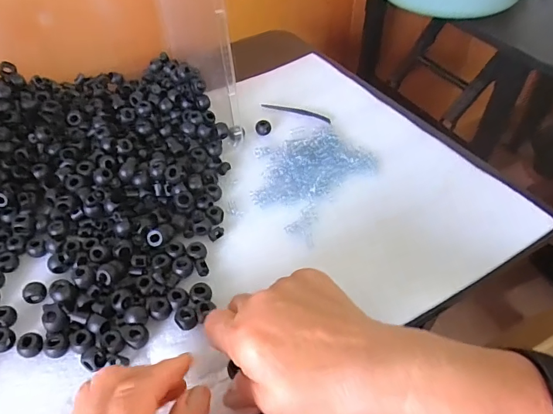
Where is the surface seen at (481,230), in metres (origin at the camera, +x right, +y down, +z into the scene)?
(0.184, 0.021, 0.398)

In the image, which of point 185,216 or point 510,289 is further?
point 510,289

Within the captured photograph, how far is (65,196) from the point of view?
391mm

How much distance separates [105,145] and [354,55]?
2.658 ft

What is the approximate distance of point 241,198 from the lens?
0.422 m

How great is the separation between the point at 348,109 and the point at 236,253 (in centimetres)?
24.3

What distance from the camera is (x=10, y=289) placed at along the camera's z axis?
35.1 cm

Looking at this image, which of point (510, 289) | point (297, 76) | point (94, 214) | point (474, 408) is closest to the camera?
point (474, 408)

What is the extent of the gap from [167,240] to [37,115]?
0.210 meters

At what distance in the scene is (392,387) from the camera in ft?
0.744

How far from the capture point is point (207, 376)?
309 millimetres

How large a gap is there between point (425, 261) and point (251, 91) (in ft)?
1.012

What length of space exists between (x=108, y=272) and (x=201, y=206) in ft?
0.351

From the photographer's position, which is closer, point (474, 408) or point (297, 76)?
point (474, 408)

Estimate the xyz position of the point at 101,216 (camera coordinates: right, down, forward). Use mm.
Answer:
(-163, 8, 394)

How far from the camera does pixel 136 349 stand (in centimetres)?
31.5

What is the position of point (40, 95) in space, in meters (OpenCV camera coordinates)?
(-0.250, -0.119, 0.446)

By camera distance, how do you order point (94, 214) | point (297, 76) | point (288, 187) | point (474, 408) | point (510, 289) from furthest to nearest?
1. point (510, 289)
2. point (297, 76)
3. point (288, 187)
4. point (94, 214)
5. point (474, 408)

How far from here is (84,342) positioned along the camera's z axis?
311mm

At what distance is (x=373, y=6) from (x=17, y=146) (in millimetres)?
745

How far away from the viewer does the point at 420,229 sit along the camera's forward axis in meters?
0.408

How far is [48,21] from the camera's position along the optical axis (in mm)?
453

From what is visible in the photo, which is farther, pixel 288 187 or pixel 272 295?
pixel 288 187
